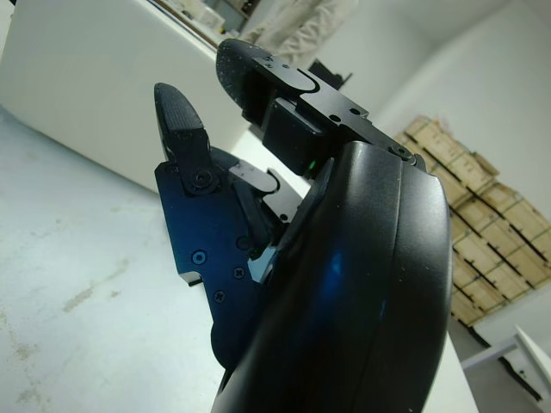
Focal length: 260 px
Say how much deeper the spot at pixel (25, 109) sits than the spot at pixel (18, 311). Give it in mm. 88 millimetres.
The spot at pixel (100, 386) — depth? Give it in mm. 162 millimetres.
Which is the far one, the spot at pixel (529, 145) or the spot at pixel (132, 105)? The spot at pixel (529, 145).
